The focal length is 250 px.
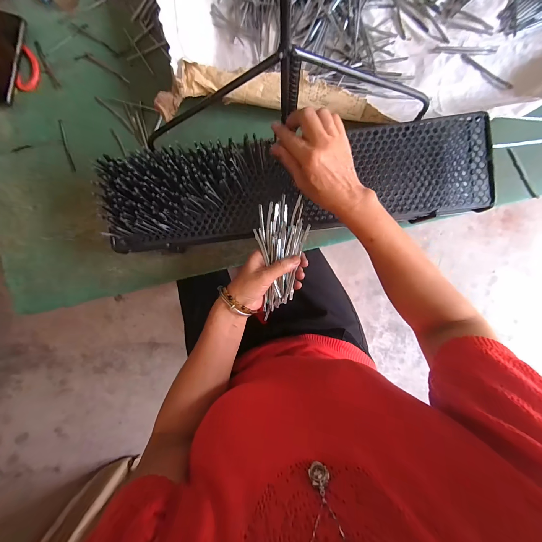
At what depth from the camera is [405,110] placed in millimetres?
442

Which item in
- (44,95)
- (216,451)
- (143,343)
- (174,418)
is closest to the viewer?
(216,451)

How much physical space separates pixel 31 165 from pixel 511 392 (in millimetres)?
807

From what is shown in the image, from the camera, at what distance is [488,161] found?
0.372m

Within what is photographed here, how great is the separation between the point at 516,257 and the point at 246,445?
1427 mm

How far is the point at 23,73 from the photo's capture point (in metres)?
0.480

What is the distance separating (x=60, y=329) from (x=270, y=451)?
144.7 cm

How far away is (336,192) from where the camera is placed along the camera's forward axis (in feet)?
0.983

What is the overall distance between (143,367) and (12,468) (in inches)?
36.82

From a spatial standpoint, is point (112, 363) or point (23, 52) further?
point (112, 363)

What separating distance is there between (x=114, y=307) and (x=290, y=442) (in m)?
1.164

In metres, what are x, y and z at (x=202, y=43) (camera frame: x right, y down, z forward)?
(-0.126, -0.421, 0.453)

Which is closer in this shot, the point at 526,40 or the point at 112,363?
the point at 526,40

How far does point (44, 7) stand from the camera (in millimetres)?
471

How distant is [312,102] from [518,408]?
47.0 cm

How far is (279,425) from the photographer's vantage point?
0.834 feet

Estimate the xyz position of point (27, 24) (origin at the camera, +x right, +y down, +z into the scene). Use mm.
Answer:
(-461, -467, 464)

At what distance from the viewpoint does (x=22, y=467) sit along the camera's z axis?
1.277 m

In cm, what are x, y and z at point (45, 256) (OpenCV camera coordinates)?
(-46.2, -2.9, 50.3)

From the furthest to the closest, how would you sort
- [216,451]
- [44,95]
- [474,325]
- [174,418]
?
[44,95], [174,418], [474,325], [216,451]

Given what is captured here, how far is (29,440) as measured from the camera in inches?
49.28

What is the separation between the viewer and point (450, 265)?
3.482 feet

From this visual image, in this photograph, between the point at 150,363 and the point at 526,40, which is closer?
the point at 526,40
